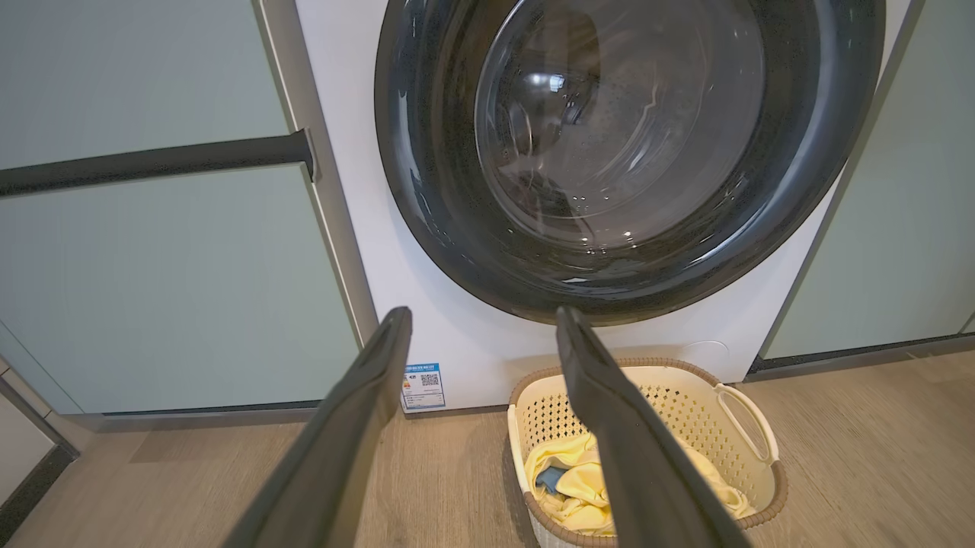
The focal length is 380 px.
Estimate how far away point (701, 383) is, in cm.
51.4
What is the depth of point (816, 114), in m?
0.352
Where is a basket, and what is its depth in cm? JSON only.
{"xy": [685, 388], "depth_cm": 53.4}
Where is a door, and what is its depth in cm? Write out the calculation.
Location: (427, 191)
Opposite edges: (382, 162), (844, 162)
Apparent size = 844 - 382 = 462 px
Real size ≈ 46.8 cm
Depth = focal length * real size / apparent size = 380 * 46.8 / 462 = 38.5 cm
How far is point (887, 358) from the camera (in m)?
0.689
